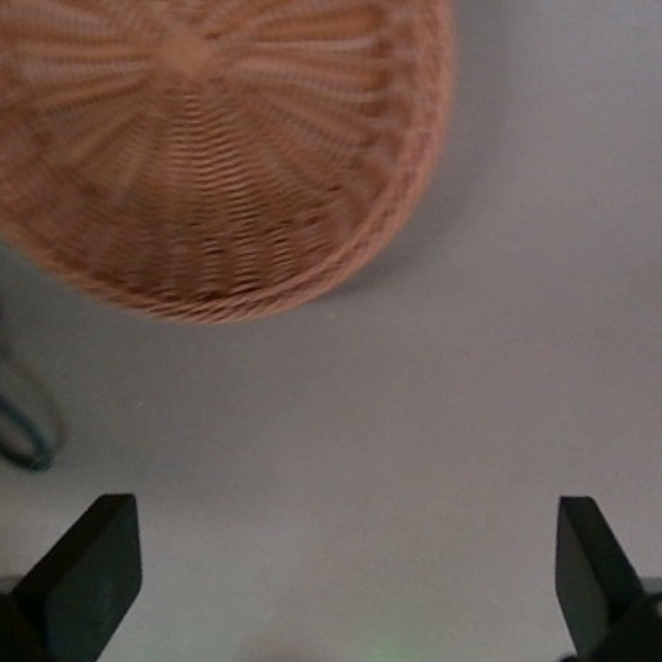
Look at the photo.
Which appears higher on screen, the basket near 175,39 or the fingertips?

the basket near 175,39

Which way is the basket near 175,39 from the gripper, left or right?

left

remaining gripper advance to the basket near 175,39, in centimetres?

26.4

